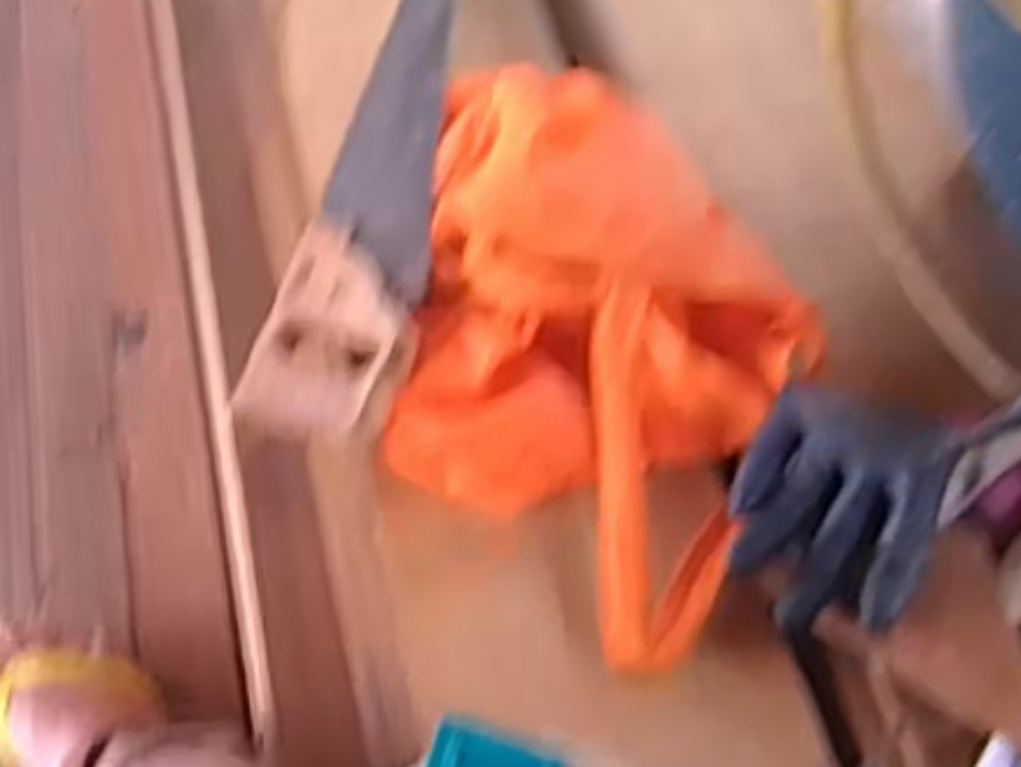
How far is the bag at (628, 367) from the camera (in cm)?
74.6
